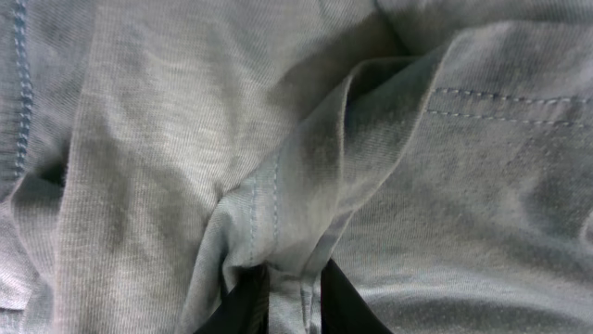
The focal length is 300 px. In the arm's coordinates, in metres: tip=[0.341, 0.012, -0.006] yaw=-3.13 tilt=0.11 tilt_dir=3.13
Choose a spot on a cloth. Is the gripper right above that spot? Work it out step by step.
Cloth: pixel (279, 134)
Where the gripper would land: (294, 274)
Gap right in the picture ≈ -0.003 m
Gap up in the picture ≈ 0.046 m
Picture right, in the arm's axes = (cos(yaw), sin(yaw)) = (cos(-3.13), sin(-3.13)) = (-1.000, -0.012)
Picture up, in the arm's axes = (-sin(yaw), cos(yaw)) = (0.012, -1.000)
Move = gap right * picture right + gap up * picture up = -0.003 * (-1.000, -0.012) + 0.046 * (0.012, -1.000) = (0.004, -0.046) m
Target = tip + move = (0.341, 0.012) + (0.004, -0.046) = (0.345, -0.034) m
Distance to move = sqrt(0.004^2 + (-0.046)^2) = 0.046 m
Lined up (within 0.02 m)? 0.046 >= 0.02, so no
